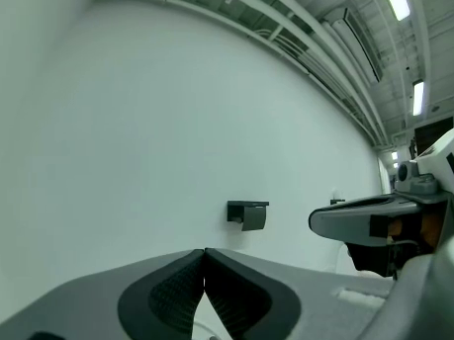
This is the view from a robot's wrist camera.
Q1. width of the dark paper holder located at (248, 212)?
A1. 18.3 centimeters

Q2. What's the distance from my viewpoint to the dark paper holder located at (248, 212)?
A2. 65.2 centimeters

